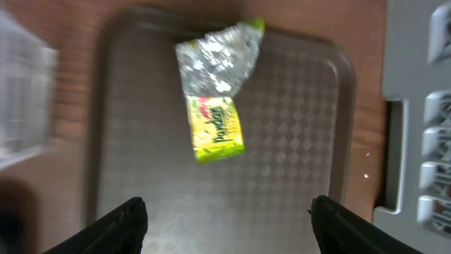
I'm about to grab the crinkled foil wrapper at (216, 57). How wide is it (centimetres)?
Approximately 8.0cm
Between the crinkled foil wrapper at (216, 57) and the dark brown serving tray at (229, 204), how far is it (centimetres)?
Approximately 16.7cm
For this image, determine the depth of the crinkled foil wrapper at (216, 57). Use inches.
Approximately 9.4in
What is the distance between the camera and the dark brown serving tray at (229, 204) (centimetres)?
Approximately 26.9cm
